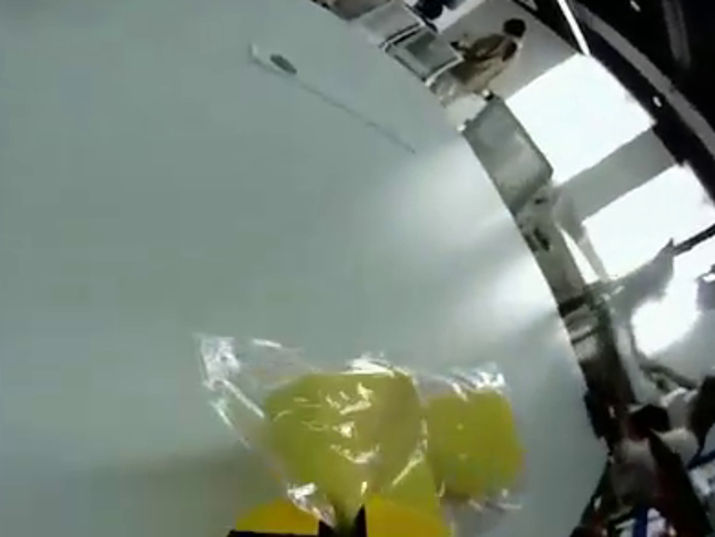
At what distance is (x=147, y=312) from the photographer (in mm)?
150

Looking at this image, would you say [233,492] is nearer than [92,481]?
No

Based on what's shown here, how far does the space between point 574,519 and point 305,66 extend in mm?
677

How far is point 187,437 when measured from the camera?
0.13 meters

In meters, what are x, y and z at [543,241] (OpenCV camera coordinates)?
(1.113, -0.186, 2.141)

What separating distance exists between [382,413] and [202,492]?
3.21 inches

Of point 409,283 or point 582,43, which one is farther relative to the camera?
point 582,43

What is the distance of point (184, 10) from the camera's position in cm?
31.8

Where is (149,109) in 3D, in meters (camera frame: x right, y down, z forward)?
(-0.133, -0.108, 0.212)

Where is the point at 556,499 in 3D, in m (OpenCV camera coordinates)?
(0.235, 0.258, 0.347)

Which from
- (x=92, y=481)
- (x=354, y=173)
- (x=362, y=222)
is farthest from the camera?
(x=354, y=173)

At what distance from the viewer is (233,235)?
0.696ft

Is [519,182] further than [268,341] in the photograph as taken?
Yes

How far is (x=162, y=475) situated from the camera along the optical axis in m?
0.12

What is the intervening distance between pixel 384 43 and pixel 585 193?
114.51 inches

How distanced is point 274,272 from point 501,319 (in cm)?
34.0

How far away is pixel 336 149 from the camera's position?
36.8 cm

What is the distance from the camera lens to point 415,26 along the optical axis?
2133 mm

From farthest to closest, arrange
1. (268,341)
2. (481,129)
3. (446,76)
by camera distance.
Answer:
(446,76), (481,129), (268,341)

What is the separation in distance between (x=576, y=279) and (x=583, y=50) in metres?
3.83

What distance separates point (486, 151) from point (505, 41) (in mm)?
2130

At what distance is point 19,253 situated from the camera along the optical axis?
11.4 cm

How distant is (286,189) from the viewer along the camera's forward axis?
0.27 m
